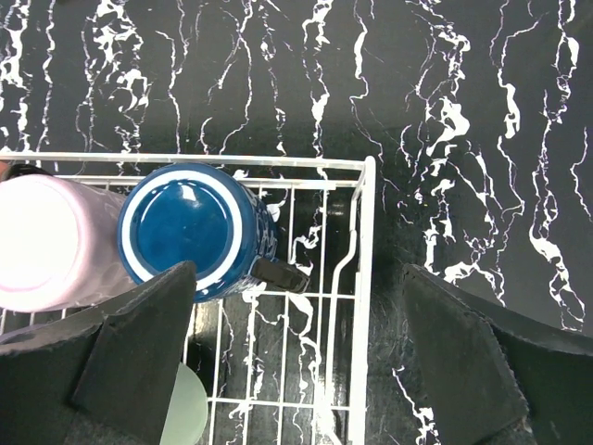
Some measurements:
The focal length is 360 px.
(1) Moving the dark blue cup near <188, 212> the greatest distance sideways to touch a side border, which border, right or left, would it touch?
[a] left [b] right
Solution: b
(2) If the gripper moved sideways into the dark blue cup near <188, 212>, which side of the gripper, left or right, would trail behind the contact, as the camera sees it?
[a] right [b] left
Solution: a
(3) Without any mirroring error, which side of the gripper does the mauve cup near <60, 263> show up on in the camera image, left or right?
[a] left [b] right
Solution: a
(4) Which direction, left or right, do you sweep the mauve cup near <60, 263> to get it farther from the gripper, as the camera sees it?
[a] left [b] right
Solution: a
